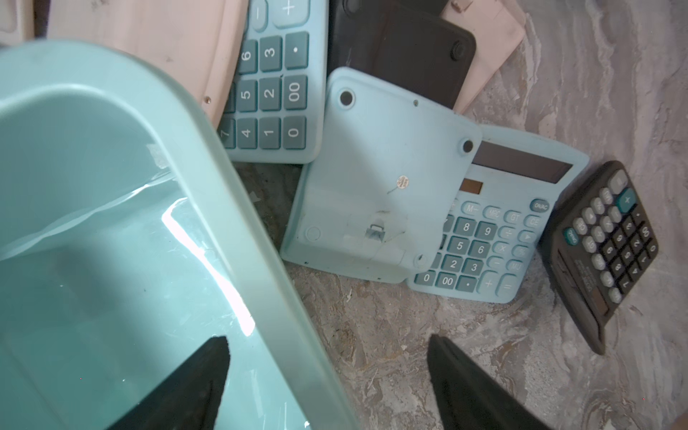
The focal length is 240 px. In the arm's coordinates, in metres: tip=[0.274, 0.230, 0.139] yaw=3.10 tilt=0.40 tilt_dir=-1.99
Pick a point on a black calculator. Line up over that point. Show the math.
Black calculator: at (600, 247)
Going straight down, the gripper lands at: (310, 257)
Offset right in the image ≈ 0.286 m
Offset up in the image ≈ 0.008 m
Image right, in the arm's axes = (cos(yaw), sin(yaw)) = (cos(3.10), sin(3.10)) = (-0.999, 0.042)
Image up, in the arm's axes = (-sin(yaw), cos(yaw)) = (-0.042, -0.999)
Move = offset right × image right + offset up × image up = 0.286 × (-0.999, 0.042) + 0.008 × (-0.042, -0.999) = (-0.286, 0.004) m
Goal = tip + move = (0.274, 0.230) + (-0.286, 0.004) = (-0.012, 0.234) m
Distance to move = √((-0.286)² + 0.004²) = 0.286 m
Already lined up (within 0.02 m)? 0.286 ≥ 0.02, so no
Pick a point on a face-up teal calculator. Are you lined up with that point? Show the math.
Face-up teal calculator: at (524, 167)
Going straight down, the gripper lands at: (310, 257)
Offset right in the image ≈ 0.178 m
Offset up in the image ≈ 0.076 m
Image right, in the arm's axes = (cos(yaw), sin(yaw)) = (cos(3.10), sin(3.10)) = (-0.999, 0.042)
Image up, in the arm's axes = (-sin(yaw), cos(yaw)) = (-0.042, -0.999)
Move = offset right × image right + offset up × image up = 0.178 × (-0.999, 0.042) + 0.076 × (-0.042, -0.999) = (-0.181, -0.068) m
Goal = tip + move = (0.274, 0.230) + (-0.181, -0.068) = (0.093, 0.162) m
Distance to move = √((-0.181)² + (-0.068)²) = 0.193 m
Lined up (within 0.02 m)? 0.193 ≥ 0.02, so no
